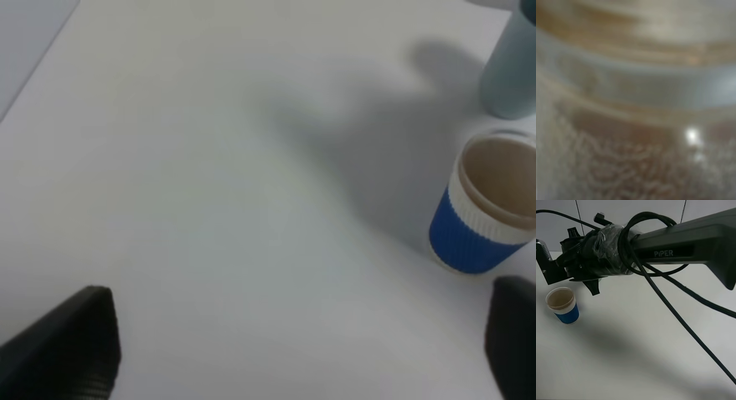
From where the picture was taken, pixel (423, 276) is about 432 millimeters away.
From where the picture was taken, the drink seen at (485, 212) is about 361 millimeters away.
From the viewpoint of this photo, pixel (92, 179) is 490 millimeters away.
